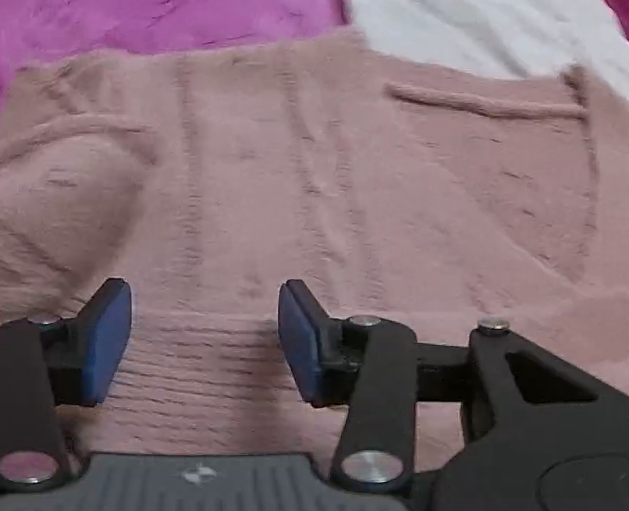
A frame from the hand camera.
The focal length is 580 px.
Input: How far is it from the surface at (x=99, y=32) over to the dusty pink knit sweater located at (x=281, y=199) in cm?
Output: It comes to 12.2 centimetres.
Input: The dusty pink knit sweater located at (x=281, y=199) — depth in cm?
Output: Looks like 21.4 centimetres.
Input: The surface at (x=257, y=397) — depth in cm?
Output: Around 16.1 centimetres.
Input: What's the depth to the surface at (x=551, y=3) in cm?
Output: Looks like 39.5 centimetres.
